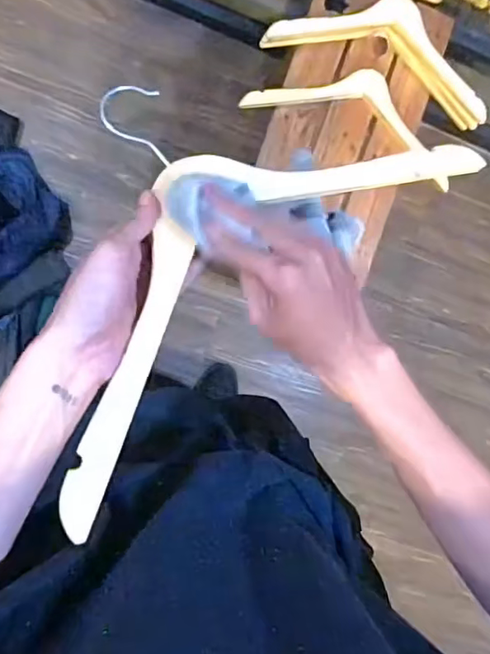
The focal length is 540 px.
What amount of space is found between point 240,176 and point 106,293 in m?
0.141

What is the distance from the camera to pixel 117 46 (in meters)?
1.497

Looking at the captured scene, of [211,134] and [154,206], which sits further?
[211,134]

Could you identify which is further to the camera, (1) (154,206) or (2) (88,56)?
(2) (88,56)

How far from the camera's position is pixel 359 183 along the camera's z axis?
0.441 meters

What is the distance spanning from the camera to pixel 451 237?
1571 mm

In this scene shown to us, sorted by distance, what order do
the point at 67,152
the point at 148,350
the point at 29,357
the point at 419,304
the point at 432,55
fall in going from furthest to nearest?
1. the point at 419,304
2. the point at 67,152
3. the point at 432,55
4. the point at 148,350
5. the point at 29,357

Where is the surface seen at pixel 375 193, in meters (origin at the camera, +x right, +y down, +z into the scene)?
(0.248, -0.254, 1.022)

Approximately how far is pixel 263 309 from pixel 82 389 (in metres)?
0.136

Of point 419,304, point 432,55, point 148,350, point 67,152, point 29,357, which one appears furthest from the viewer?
point 419,304

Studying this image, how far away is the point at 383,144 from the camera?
1.021 meters

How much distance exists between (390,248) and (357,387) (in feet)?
4.244

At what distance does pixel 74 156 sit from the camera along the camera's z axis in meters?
1.417

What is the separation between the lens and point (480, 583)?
0.389 metres

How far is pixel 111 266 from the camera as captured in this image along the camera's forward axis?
0.358m

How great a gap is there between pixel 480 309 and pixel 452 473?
1334 millimetres

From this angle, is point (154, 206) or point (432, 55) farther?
point (432, 55)

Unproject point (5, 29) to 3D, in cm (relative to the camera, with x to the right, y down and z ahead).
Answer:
(-63.5, -78.9, 140.1)

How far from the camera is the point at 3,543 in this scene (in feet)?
1.143

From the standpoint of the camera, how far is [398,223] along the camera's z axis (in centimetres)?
157.8

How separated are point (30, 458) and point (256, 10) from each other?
1.446 meters

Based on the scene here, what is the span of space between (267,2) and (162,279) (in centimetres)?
132.0

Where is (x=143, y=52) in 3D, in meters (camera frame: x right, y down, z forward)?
(-0.286, -0.777, 1.504)
